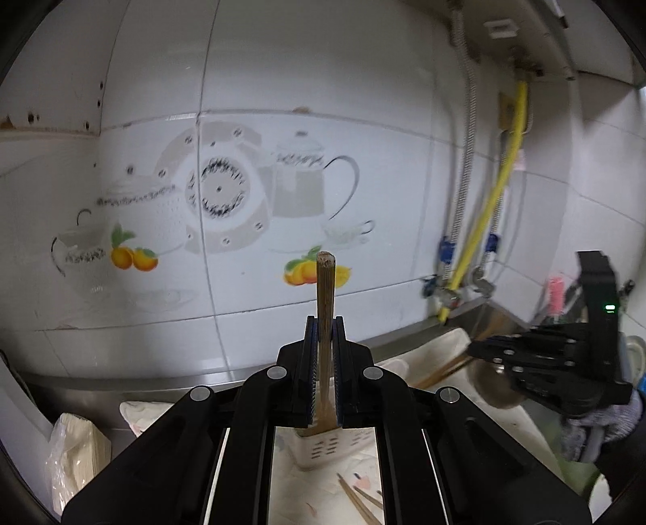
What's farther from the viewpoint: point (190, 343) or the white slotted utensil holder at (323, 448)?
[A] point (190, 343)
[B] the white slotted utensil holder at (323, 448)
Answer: A
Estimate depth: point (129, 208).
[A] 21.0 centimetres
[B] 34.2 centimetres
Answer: A
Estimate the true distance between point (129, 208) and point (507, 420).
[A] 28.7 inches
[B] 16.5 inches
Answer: A
